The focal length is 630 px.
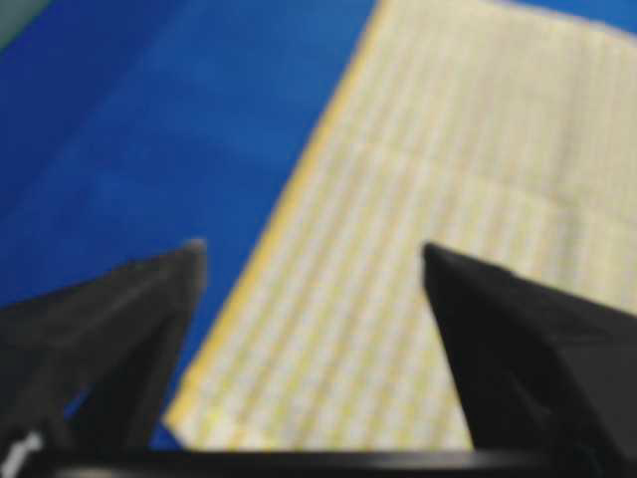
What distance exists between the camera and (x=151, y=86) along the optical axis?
0.37 meters

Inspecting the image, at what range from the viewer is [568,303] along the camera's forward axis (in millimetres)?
111

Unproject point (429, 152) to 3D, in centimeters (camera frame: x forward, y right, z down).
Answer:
(35.5, 6.8, -4.6)

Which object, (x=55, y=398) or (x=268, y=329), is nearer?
(x=55, y=398)

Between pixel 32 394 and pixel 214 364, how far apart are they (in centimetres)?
19.2

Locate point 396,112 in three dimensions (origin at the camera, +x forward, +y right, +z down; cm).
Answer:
(37.2, 5.2, -7.2)

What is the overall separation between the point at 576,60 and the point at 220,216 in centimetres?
25.9

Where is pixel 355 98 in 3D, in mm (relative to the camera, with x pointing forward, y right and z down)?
(377, 29, -81)

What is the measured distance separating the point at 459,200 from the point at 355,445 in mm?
143

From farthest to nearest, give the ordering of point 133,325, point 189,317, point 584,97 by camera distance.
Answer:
point 584,97 → point 189,317 → point 133,325

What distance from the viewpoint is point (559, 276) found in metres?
0.32

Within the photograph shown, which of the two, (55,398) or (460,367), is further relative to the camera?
(460,367)

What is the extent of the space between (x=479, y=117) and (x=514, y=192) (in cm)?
5.6

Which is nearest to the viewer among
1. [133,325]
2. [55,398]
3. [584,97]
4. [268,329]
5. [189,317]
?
[55,398]

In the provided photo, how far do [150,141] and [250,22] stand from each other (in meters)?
0.12

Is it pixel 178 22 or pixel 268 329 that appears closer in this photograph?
pixel 268 329

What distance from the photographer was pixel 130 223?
0.32 metres

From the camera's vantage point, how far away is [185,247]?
0.15 metres

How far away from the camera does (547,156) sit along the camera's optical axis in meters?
0.36

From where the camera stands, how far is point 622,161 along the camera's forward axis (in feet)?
1.19

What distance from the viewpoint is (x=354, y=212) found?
12.92 inches

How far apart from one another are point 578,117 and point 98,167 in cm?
28.1

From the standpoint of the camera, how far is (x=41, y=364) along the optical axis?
0.09m
